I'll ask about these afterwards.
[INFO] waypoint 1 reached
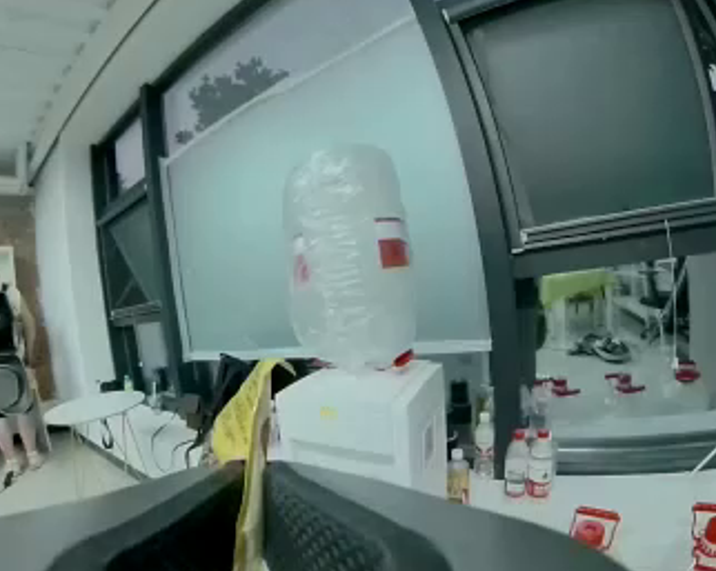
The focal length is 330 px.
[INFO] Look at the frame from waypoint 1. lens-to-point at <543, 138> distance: 1.02 metres
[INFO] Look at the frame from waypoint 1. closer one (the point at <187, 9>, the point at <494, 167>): the point at <494, 167>
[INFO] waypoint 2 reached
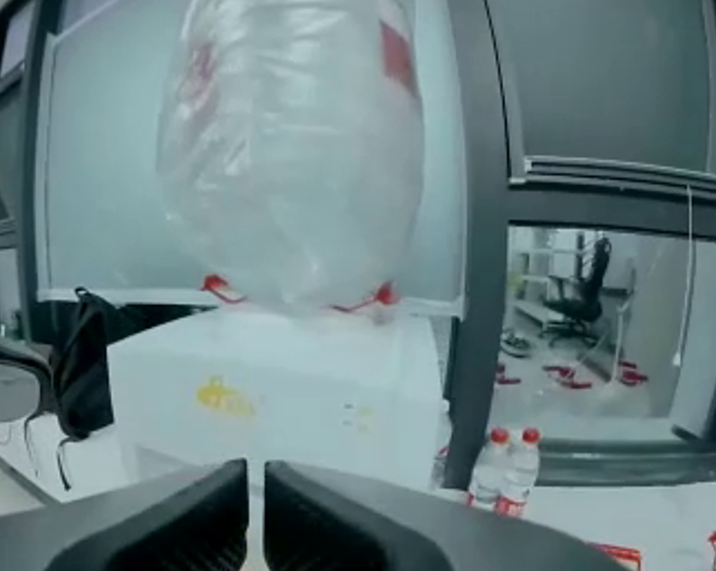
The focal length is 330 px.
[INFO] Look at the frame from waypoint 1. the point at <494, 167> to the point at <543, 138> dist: 0.19 metres
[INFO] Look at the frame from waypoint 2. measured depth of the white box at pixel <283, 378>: 0.23 metres
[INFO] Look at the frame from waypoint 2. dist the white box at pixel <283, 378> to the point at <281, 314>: 0.09 metres
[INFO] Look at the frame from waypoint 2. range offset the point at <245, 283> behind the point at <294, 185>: 0.06 metres
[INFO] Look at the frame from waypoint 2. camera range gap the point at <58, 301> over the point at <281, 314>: 0.80 metres
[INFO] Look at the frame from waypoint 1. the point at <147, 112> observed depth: 1.83 metres
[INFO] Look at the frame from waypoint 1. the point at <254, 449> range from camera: 0.10 metres
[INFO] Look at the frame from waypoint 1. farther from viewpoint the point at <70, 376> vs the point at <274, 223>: the point at <70, 376>
